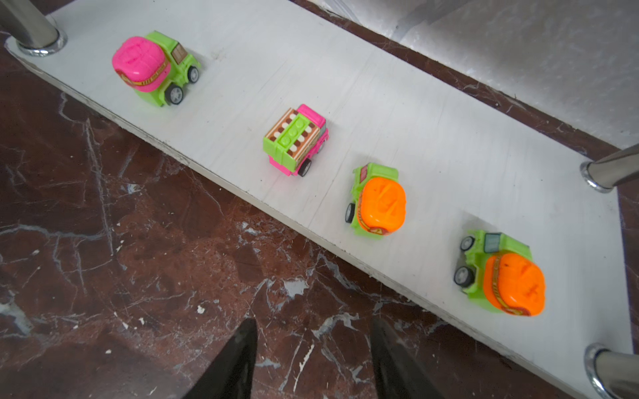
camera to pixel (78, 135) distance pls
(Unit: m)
Around 0.221 m.
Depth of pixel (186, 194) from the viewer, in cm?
Around 21.5 cm.
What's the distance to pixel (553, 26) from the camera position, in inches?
Around 11.6 in.
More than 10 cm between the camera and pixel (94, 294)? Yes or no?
Yes.
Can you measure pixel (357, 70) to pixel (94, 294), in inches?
Around 11.3 in.
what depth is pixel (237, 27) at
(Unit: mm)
Around 213 mm.
